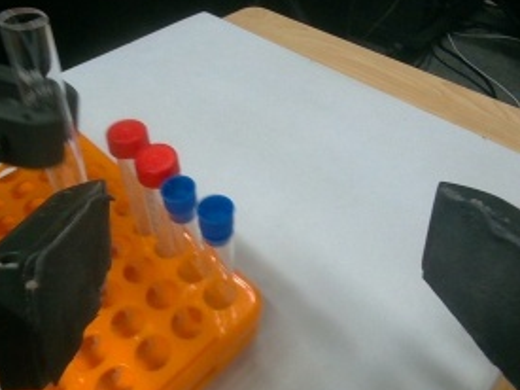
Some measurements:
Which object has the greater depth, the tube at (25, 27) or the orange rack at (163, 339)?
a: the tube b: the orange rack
b
